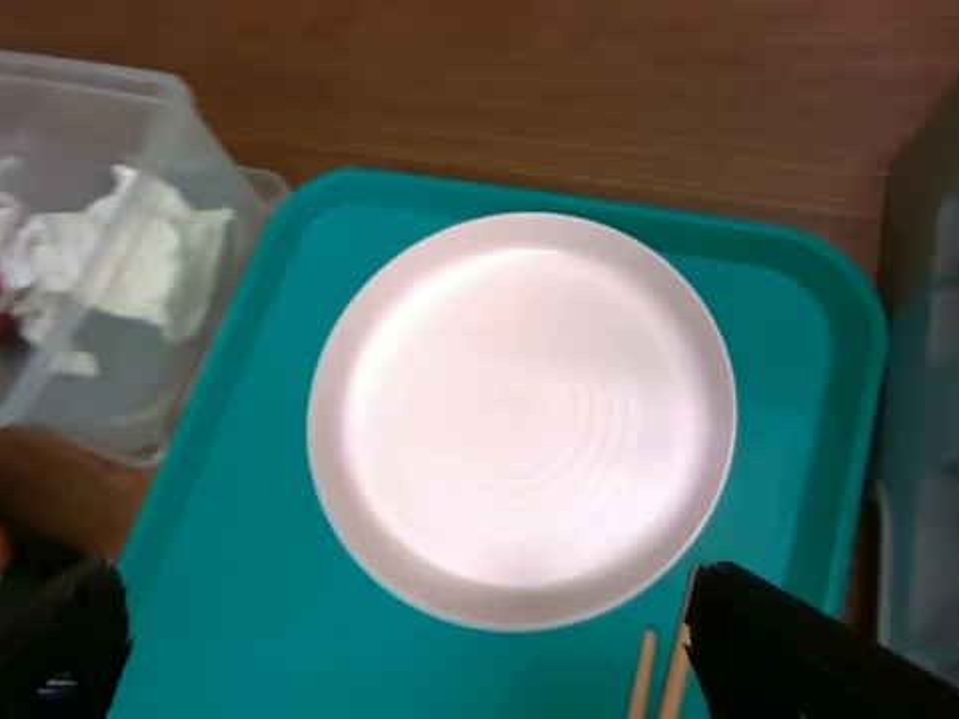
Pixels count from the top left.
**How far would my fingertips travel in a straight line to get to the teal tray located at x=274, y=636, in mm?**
That's about 237 mm.

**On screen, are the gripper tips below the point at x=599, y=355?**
Yes.

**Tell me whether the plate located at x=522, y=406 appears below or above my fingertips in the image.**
The plate located at x=522, y=406 appears above the fingertips in the image.

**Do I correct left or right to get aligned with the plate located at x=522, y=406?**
Hmm, right.

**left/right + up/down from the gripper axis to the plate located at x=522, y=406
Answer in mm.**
The gripper should go 51 mm right and 73 mm down.

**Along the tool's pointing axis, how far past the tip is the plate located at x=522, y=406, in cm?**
Estimated 18.9 cm.

